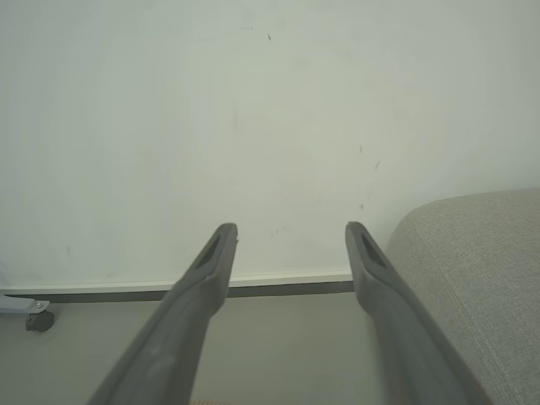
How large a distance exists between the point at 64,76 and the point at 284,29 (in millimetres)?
420

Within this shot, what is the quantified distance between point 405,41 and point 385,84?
6.9 centimetres

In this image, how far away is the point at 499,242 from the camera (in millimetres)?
275

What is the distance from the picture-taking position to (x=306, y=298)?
69.0 cm

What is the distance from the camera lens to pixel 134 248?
717 mm

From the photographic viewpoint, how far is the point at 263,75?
49.1cm

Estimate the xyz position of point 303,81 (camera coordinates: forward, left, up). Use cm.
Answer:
(48.3, -5.9, 21.0)

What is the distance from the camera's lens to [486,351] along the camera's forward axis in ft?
0.671

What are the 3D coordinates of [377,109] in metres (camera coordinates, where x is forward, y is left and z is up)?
(0.480, -0.192, 0.166)

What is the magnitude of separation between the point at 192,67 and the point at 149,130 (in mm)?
151

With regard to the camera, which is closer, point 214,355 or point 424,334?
point 424,334

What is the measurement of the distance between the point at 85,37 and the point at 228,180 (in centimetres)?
34.3

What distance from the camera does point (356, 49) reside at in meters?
0.447

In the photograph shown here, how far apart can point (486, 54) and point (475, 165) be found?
190 mm

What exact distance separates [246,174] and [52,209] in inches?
19.47

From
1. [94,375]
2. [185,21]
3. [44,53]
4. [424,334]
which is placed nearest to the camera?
[424,334]

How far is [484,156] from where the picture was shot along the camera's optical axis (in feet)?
1.564

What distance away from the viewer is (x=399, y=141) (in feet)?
1.627

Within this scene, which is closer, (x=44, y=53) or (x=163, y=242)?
(x=44, y=53)

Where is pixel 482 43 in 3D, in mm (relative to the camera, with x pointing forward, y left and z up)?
(405, -339, 257)

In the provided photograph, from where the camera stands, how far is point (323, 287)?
678mm

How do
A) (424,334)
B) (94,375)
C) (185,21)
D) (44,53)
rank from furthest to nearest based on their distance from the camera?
(94,375) → (44,53) → (185,21) → (424,334)

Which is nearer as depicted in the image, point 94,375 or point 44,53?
point 44,53
